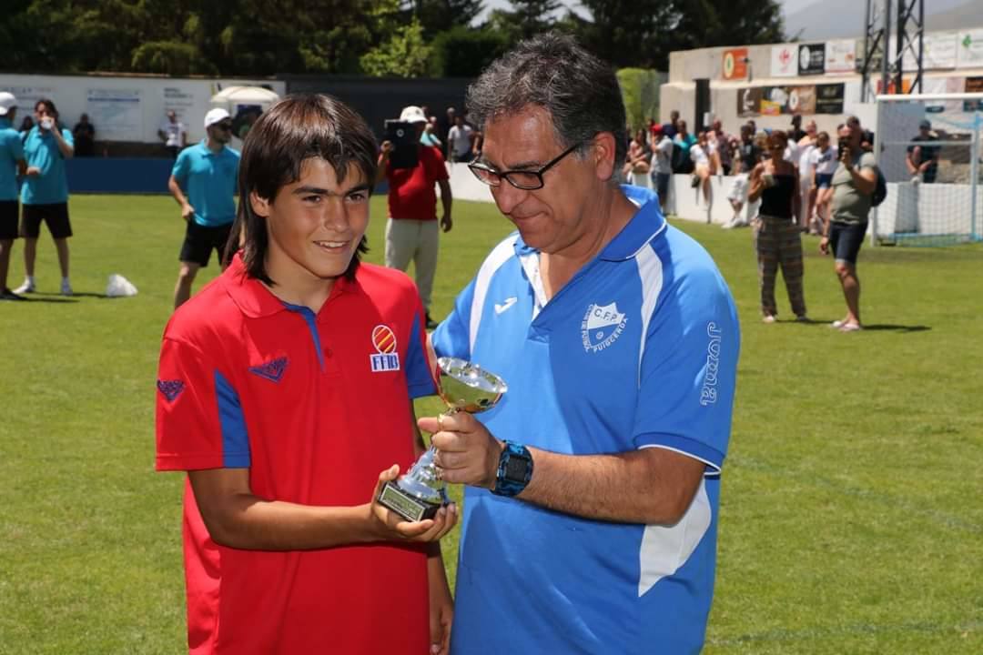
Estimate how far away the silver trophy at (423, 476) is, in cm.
266.6
